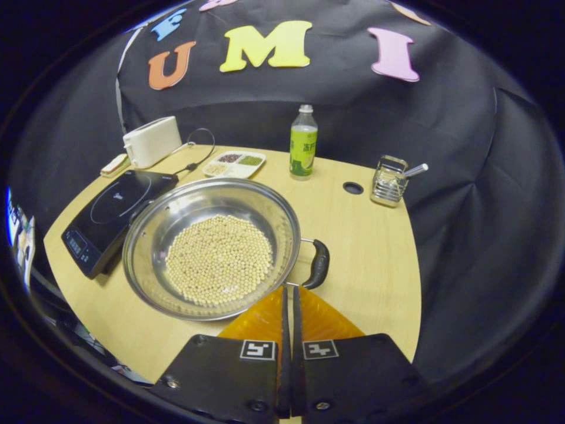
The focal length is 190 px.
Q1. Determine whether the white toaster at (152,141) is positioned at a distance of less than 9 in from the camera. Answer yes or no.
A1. No.

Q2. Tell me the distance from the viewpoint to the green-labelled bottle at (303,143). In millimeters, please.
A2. 409 mm.

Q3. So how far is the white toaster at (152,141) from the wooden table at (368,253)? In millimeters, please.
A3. 751 mm.

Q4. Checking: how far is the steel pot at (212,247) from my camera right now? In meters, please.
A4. 0.280 m.

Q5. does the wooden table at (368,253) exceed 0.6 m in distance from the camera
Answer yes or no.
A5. No.

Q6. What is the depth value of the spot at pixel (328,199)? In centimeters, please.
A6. 42.6 cm.

